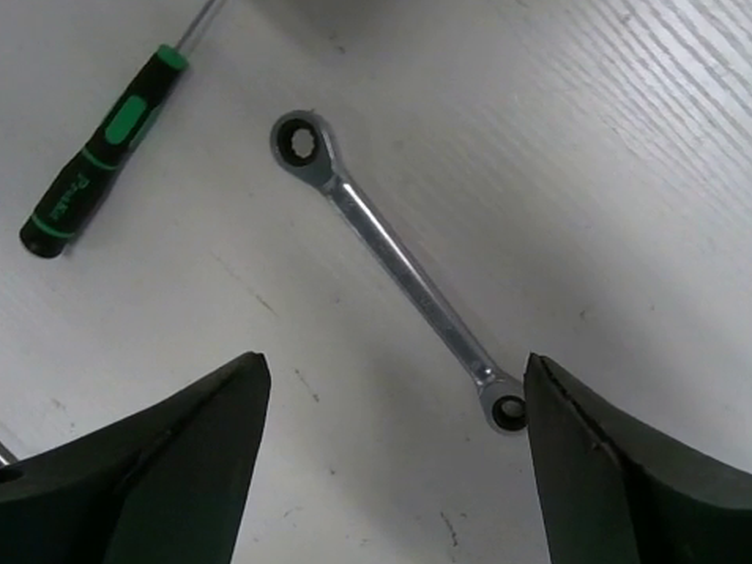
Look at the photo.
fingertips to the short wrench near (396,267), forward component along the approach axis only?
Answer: 6.7 centimeters
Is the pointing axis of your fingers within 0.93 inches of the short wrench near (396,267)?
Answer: Nope
